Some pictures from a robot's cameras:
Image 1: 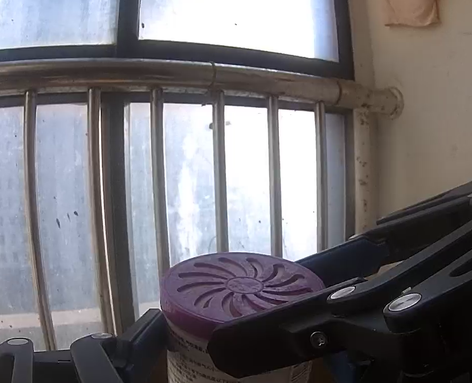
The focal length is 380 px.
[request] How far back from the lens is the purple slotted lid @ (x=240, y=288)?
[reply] approx. 12.0 cm
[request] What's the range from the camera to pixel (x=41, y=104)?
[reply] approx. 61.4 cm
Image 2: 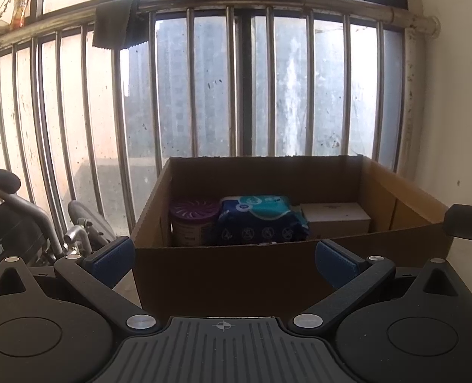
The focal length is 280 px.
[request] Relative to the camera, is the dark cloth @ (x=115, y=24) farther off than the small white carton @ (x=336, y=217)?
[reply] yes
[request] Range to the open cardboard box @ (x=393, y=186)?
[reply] approx. 31.9 cm
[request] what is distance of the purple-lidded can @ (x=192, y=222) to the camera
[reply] approx. 34.6 cm
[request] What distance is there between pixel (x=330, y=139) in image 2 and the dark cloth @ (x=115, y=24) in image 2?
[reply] approx. 75.6 cm
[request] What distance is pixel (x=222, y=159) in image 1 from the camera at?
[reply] approx. 74.2 cm
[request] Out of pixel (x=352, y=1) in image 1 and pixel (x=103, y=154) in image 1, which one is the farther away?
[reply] pixel (x=352, y=1) in image 1
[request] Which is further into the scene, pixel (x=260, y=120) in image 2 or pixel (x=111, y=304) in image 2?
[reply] pixel (x=260, y=120) in image 2
